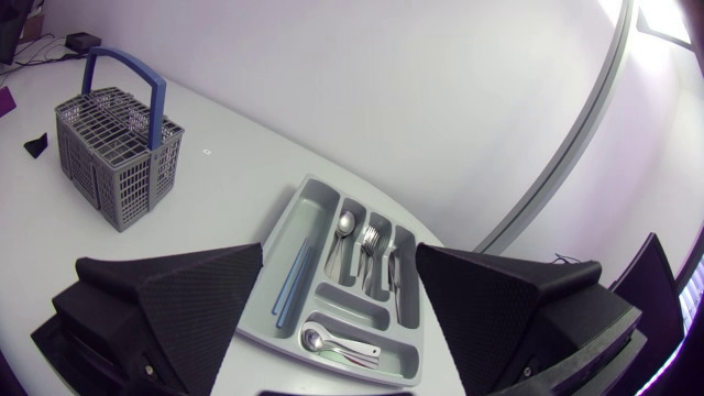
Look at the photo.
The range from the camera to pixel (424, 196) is 32.8 in.
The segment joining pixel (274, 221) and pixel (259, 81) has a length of 18.6 in.
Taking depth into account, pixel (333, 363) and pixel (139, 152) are 14.1 in apart.
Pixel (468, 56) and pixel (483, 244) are 22.1 in apart.
